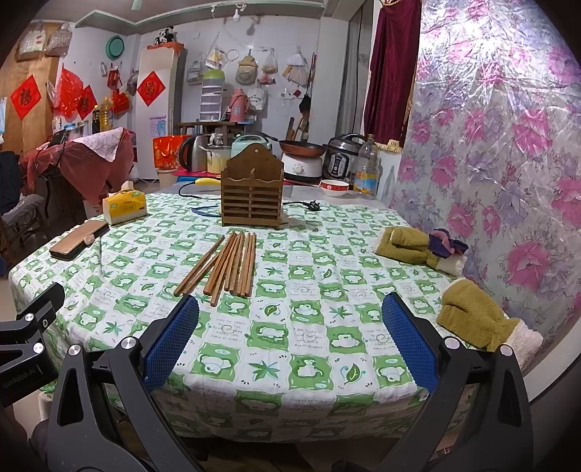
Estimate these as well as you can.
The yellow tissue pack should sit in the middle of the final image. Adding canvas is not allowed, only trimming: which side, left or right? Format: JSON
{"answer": "right"}
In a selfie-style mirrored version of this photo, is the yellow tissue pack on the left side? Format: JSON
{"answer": "no"}
